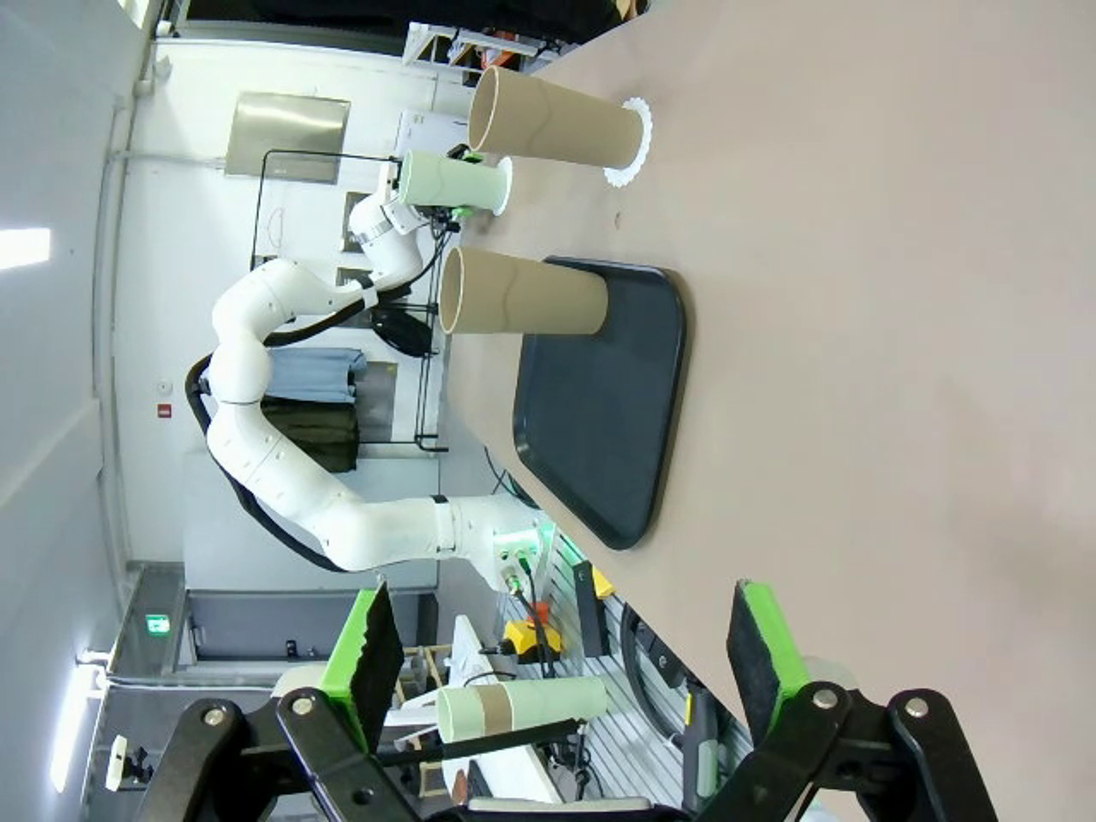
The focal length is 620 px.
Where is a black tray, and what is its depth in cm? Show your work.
Position in the image: (595, 401)
Opposite edges: (579, 517), (615, 265)
Span in the image = √((615 − 579)² + (517 − 265)²) = 255 px
Actual span ≈ 26.4 cm
Distance = focal length × actual span / span in the image = 620 × 26.4 / 255 = 64.2 cm
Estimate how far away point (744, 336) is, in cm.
43.8
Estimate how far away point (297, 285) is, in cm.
102.3
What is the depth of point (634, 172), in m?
0.58
